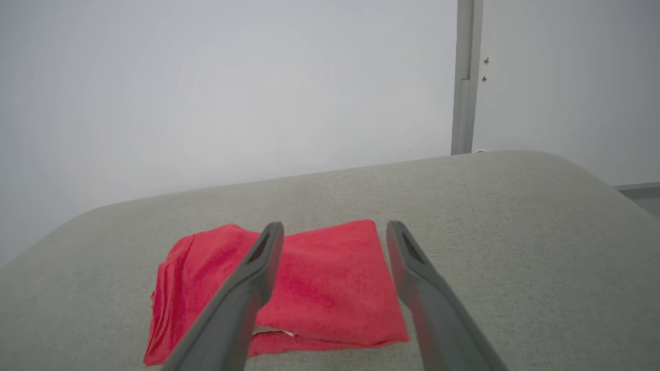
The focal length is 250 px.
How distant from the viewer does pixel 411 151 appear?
0.663 meters

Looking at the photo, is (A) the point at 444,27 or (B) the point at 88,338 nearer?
(B) the point at 88,338

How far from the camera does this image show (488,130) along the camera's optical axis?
649 millimetres

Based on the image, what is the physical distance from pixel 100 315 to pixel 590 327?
0.488 metres

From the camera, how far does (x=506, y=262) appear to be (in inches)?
9.72

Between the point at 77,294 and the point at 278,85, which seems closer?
the point at 77,294

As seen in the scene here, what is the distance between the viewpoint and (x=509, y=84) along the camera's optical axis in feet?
1.932

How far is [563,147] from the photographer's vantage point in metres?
0.655

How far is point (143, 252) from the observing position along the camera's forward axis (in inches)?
14.81

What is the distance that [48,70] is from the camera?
1.950ft

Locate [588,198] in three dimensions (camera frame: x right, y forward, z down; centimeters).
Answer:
(32.2, 30.3, 1.6)

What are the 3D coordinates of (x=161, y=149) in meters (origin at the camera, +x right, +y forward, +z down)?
(-0.472, 0.706, -0.100)

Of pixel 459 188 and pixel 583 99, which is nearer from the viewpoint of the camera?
pixel 459 188

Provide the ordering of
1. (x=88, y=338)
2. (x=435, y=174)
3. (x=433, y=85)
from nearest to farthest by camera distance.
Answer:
1. (x=88, y=338)
2. (x=435, y=174)
3. (x=433, y=85)

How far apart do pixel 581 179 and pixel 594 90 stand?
1.391 feet

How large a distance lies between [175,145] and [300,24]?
0.463m

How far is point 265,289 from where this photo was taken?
3.29 inches

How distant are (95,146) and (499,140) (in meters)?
1.123

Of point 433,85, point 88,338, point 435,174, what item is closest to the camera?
point 88,338

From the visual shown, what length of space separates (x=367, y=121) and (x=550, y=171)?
0.379 meters

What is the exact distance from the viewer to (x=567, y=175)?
35.4 centimetres

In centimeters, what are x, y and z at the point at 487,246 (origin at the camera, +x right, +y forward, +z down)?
(16.7, 26.6, 6.5)

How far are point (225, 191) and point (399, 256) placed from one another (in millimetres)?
480
